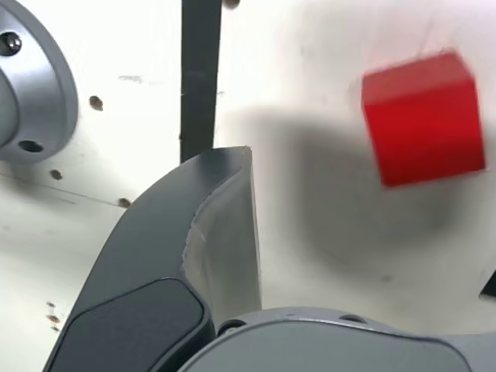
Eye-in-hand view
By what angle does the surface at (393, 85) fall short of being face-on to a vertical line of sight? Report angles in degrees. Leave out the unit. 90
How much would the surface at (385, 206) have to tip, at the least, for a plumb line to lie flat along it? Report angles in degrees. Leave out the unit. 90
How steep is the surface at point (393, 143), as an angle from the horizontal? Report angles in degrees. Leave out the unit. 0
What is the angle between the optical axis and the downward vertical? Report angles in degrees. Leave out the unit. 36
